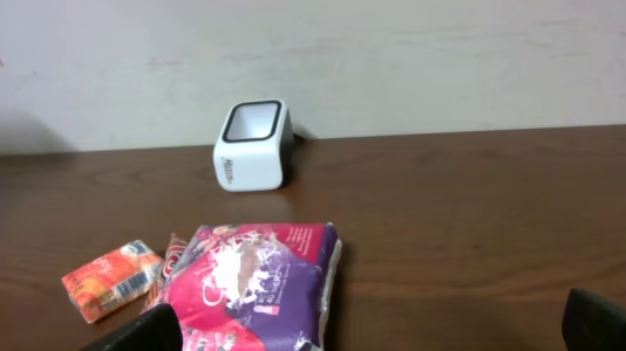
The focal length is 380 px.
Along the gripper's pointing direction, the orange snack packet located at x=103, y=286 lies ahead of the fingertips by 18.7 centimetres.
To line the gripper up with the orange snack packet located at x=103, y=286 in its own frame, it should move 22.2 centimetres left and 13.5 centimetres down.
